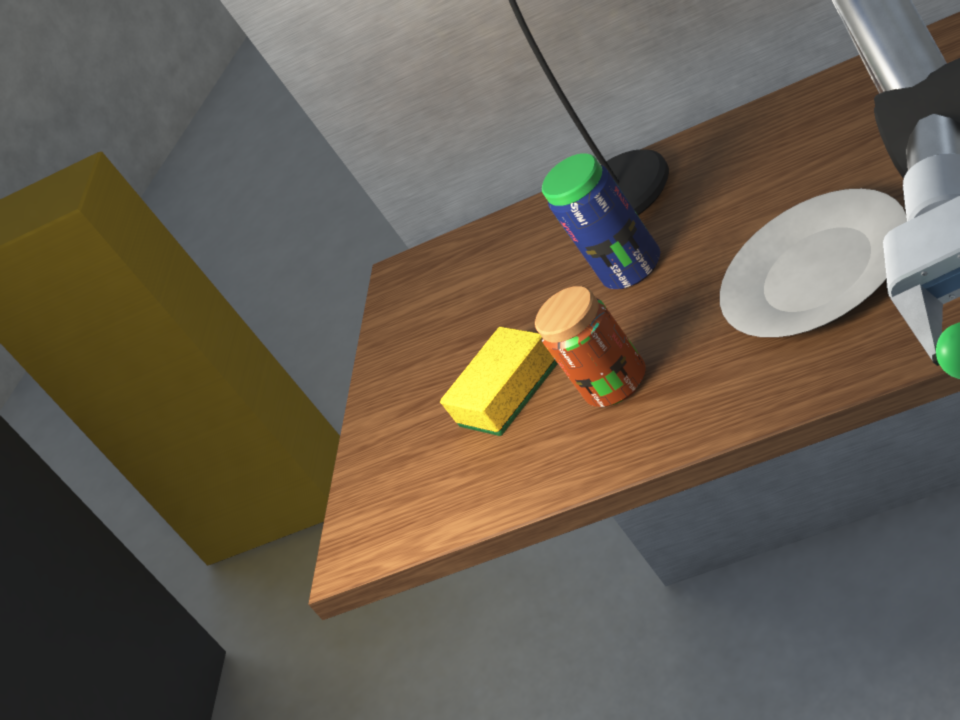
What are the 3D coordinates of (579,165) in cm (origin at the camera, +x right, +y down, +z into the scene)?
(10.2, -19.9, 226.4)

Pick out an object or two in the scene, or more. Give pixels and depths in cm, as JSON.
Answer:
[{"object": "jar", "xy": [600, 221], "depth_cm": 225.9}, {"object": "plate", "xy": [810, 263], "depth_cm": 217.1}]

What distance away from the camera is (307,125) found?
15.788ft

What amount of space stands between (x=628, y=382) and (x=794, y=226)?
0.235 metres

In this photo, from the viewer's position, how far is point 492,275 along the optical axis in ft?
8.133

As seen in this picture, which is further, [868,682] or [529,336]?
[868,682]

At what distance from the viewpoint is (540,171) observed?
2.682 metres

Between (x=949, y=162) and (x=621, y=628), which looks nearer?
(x=949, y=162)

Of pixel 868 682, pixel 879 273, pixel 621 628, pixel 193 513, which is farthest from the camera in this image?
pixel 193 513

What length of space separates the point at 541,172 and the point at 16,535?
103.8 cm

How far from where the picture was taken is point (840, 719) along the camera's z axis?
279.0 cm

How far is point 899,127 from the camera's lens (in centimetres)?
186.6

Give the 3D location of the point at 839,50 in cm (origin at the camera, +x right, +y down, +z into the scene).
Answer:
(41.2, -35.4, 253.6)

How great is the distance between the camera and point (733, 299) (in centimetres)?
218.2

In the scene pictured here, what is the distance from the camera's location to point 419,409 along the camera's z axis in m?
2.368

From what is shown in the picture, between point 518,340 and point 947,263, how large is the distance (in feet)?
2.009

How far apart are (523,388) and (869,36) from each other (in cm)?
55.6

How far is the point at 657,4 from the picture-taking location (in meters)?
2.515
